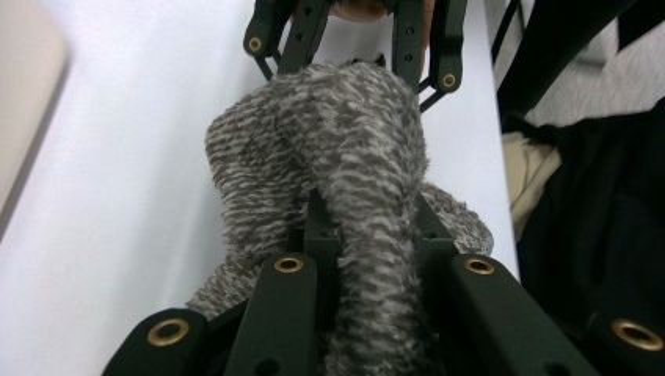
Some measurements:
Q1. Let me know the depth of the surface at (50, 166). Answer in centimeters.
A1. roughly 19.6 centimeters

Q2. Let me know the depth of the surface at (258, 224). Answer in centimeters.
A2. roughly 9.7 centimeters

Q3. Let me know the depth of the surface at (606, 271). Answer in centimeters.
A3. roughly 24.3 centimeters

